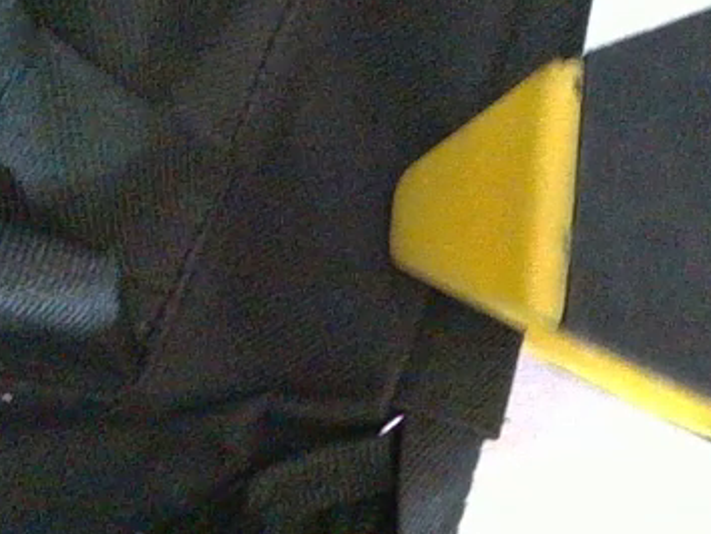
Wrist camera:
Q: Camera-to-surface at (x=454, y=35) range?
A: 14.2 centimeters.
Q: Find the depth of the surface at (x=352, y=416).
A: 12.5 centimeters.
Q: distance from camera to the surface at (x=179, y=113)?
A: 11.8 centimeters.
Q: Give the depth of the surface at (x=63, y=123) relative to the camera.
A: 10.3 centimeters.
